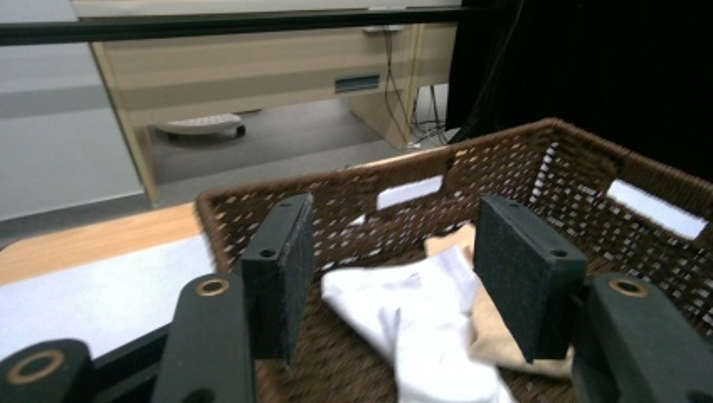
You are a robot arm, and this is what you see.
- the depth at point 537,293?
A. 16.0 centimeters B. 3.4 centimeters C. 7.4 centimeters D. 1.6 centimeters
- C.
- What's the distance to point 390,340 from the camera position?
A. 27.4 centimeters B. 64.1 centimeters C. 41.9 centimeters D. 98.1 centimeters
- A.
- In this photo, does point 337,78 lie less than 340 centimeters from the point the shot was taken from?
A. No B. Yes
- B.
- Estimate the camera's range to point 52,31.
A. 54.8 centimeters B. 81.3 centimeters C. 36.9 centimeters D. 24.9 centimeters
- B.
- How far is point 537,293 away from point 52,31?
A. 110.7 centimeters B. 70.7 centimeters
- A.
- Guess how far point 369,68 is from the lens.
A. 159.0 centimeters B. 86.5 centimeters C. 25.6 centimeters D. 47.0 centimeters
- A.
